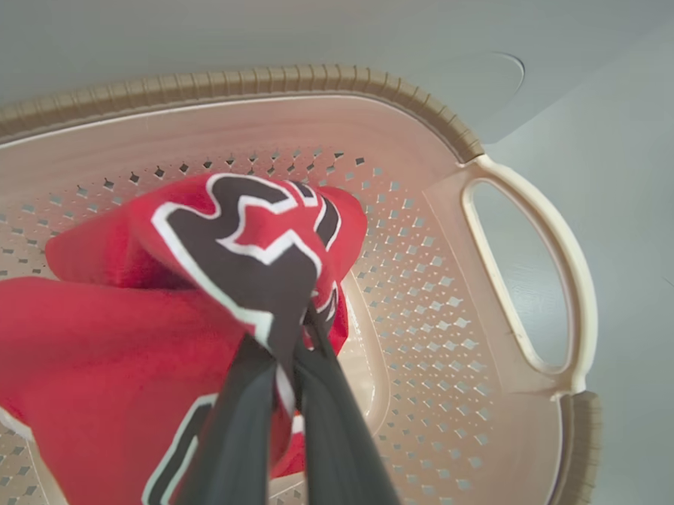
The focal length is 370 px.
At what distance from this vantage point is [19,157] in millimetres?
130

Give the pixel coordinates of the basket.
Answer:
(263, 79)

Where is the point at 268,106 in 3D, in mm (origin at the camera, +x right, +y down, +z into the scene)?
(-32, -67, 165)

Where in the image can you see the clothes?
[111, 337]

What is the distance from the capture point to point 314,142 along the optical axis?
0.190 metres

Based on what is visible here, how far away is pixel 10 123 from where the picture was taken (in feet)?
0.378

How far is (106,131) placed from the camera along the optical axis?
0.462ft

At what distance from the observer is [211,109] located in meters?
0.155

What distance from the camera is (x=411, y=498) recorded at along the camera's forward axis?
0.173 m

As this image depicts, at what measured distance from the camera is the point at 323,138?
0.188m

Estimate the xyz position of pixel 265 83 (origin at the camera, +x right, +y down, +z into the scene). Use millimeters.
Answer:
(-31, -73, 153)

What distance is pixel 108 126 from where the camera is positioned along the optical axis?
140 mm

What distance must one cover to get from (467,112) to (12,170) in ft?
1.029
